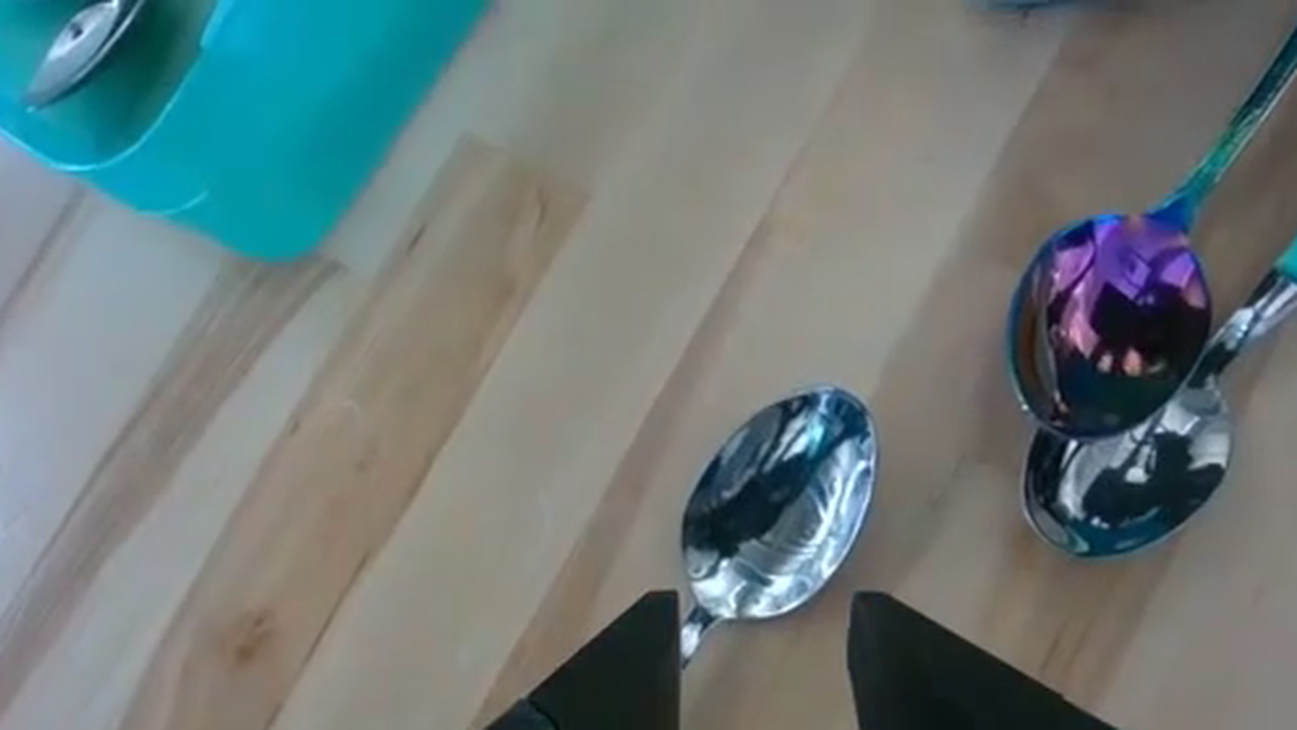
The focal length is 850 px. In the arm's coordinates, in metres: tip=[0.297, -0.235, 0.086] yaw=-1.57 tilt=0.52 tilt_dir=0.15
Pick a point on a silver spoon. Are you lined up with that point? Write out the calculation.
Silver spoon: pixel (780, 506)
Where the gripper would land: (768, 626)
Offset right in the image ≈ 0.003 m
Offset up in the image ≈ 0.027 m
Image right, in the arm's axes = (cos(yaw), sin(yaw)) = (cos(-1.57), sin(-1.57)) = (0.001, -1.000)
Image up, in the arm's axes = (-sin(yaw), cos(yaw)) = (1.000, 0.001)
Move = offset right × image right + offset up × image up = 0.003 × (0.001, -1.000) + 0.027 × (1.000, 0.001) = (0.027, -0.003) m
New position = tip + move = (0.297, -0.235) + (0.027, -0.003) = (0.324, -0.238) m
Distance to move = √(0.027² + (-0.003)²) = 0.027 m
Lined up (within 0.02 m)? 0.027 ≥ 0.02, so no
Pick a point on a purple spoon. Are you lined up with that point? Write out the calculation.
Purple spoon: pixel (1110, 320)
Where the gripper would land: (768, 626)
Offset right in the image ≈ 0.074 m
Offset up in the image ≈ 0.064 m
Image right, in the arm's axes = (cos(yaw), sin(yaw)) = (cos(-1.57), sin(-1.57)) = (0.001, -1.000)
Image up, in the arm's axes = (-sin(yaw), cos(yaw)) = (1.000, 0.001)
Move = offset right × image right + offset up × image up = 0.074 × (0.001, -1.000) + 0.064 × (1.000, 0.001) = (0.064, -0.074) m
New position = tip + move = (0.297, -0.235) + (0.064, -0.074) = (0.361, -0.309) m
Distance to move = √(0.064² + (-0.074)²) = 0.098 m
Lined up (within 0.02 m)? 0.098 ≥ 0.02, so no
